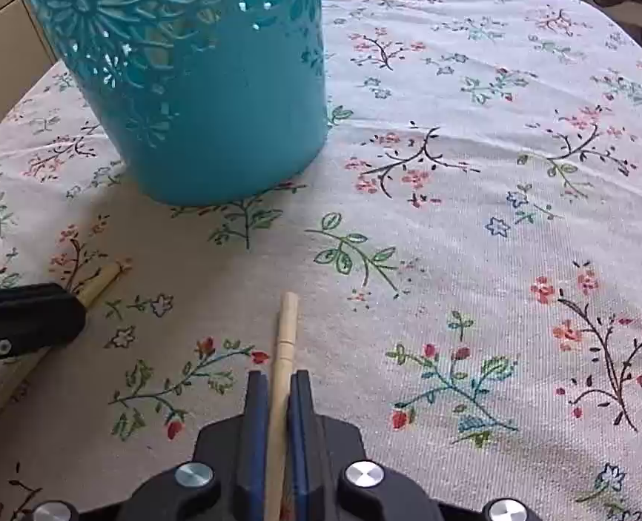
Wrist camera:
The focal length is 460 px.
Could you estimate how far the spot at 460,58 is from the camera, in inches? Somewhere near 9.8 in.
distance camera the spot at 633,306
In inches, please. Estimated at 5.1 in.
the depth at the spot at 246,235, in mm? I'd estimate 175 mm.
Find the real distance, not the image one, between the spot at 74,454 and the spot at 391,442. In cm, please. I get 9.8 cm.
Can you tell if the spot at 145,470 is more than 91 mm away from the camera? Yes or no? Yes.
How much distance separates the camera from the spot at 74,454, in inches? It's 4.7 in away.
